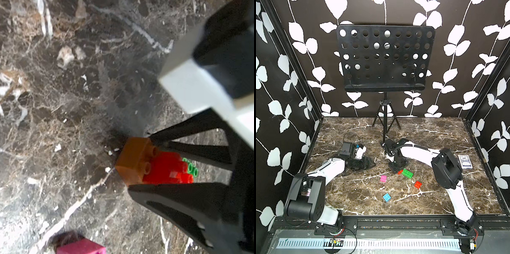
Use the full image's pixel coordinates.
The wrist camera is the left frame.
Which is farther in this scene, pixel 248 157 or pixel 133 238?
pixel 133 238

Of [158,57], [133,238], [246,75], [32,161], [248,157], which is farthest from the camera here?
[158,57]

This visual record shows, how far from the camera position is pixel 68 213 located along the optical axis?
0.18 m

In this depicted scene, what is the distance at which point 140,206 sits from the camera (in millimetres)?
266

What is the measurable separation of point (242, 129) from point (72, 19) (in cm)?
12.0

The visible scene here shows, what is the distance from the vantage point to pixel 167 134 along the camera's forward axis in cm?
23.1

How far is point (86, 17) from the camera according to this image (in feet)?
0.63

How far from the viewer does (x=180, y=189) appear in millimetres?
188

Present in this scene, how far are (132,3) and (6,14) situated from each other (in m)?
0.13

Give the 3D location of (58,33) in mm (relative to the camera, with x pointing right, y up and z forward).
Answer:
(-46, 59, 170)

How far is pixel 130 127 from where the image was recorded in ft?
0.81

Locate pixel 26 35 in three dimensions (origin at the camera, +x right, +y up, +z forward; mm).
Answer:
(-60, 53, 148)

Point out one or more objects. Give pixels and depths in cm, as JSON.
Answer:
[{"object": "square red studded brick", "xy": [165, 167], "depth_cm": 23.3}]

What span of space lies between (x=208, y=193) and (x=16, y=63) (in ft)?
0.44

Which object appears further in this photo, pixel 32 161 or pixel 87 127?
pixel 87 127

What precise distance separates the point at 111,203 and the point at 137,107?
0.281 feet

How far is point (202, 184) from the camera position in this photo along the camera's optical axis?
17.9 cm

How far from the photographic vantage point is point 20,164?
0.477ft
